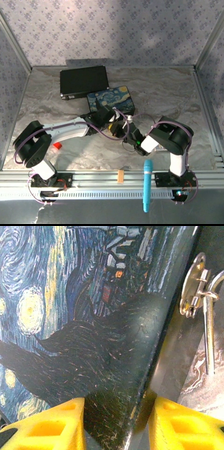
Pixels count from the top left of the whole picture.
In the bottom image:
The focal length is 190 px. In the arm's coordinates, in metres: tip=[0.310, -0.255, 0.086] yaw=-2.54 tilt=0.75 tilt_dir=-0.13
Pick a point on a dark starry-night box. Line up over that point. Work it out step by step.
Dark starry-night box: at (80, 334)
Spot straight below the gripper: (117, 409)
Gap right in the image ≈ -0.012 m
Gap up in the image ≈ 0.037 m
Image right, in the arm's axes = (cos(yaw), sin(yaw)) = (cos(-2.54), sin(-2.54)) = (-0.824, -0.566)
Image up, in the arm's axes = (-sin(yaw), cos(yaw)) = (0.566, -0.824)
Move = gap right × image right + gap up × image up = -0.012 × (-0.824, -0.566) + 0.037 × (0.566, -0.824) = (0.031, -0.024) m
New position = tip + move = (0.310, -0.255) + (0.031, -0.024) = (0.341, -0.279) m
Distance to move = √(0.031² + (-0.024)²) = 0.039 m
Lined up to begin with (within 0.02 m)? 0.039 ≥ 0.02, so no
